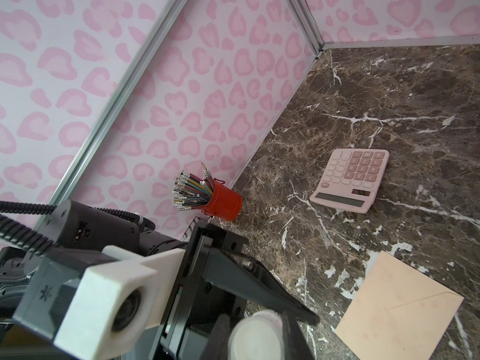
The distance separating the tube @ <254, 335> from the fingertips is 11 mm.
